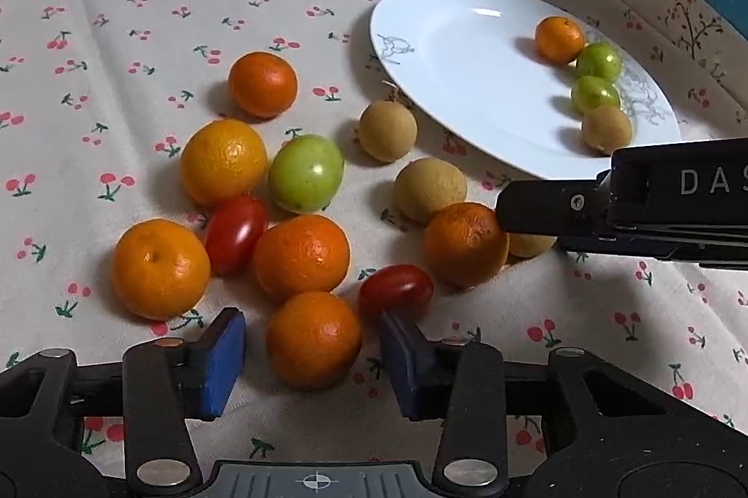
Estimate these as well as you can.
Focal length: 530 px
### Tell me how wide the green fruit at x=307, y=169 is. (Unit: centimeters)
2.7 cm

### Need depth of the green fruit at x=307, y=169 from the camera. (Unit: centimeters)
19.8 cm

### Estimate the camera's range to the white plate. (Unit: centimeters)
30.6 cm

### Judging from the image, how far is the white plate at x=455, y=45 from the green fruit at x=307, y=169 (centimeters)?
16.2 cm

